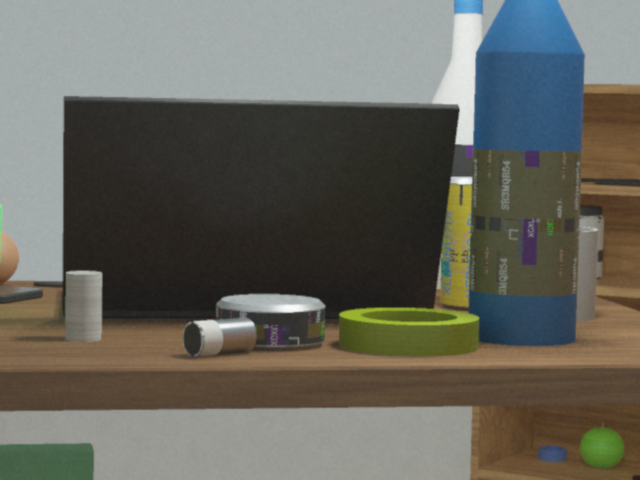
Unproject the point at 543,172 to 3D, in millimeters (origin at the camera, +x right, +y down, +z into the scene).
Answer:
(176, -53, 1385)

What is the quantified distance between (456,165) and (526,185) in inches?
16.21

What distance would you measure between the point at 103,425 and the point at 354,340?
302.9 cm

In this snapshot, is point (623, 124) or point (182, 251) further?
point (623, 124)

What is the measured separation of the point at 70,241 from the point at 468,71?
0.518m

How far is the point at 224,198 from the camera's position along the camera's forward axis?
4.827ft

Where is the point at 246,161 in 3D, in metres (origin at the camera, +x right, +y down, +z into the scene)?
(-0.061, -0.065, 1.456)

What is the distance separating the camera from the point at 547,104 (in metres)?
1.381

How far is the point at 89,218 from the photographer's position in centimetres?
146.6

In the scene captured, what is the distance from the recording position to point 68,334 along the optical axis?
137.3 cm

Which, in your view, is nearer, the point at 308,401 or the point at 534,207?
the point at 308,401

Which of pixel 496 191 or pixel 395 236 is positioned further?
pixel 395 236

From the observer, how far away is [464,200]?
1.614 metres

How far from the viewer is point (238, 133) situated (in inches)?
56.76

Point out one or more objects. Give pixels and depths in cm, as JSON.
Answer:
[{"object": "can", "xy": [278, 320], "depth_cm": 133.2}, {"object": "cylinder", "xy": [83, 306], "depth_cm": 136.6}]

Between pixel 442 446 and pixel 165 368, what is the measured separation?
293.2cm

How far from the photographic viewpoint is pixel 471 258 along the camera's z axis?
1.427 meters

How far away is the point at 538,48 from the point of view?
1.378 meters
